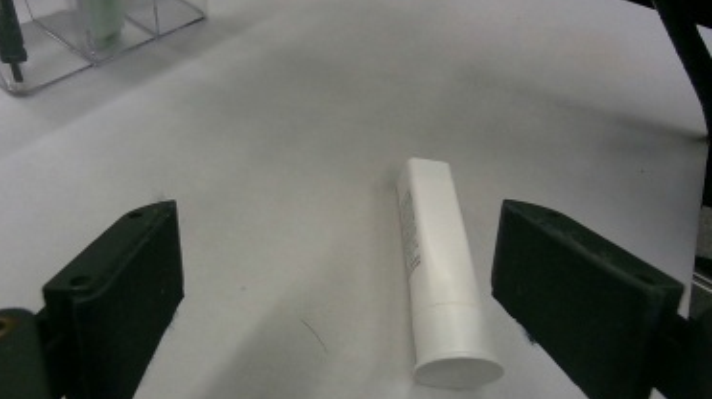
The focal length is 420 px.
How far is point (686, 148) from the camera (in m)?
0.253
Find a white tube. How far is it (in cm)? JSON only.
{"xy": [455, 359], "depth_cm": 12.2}
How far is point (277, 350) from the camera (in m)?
0.139
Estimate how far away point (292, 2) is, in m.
0.299
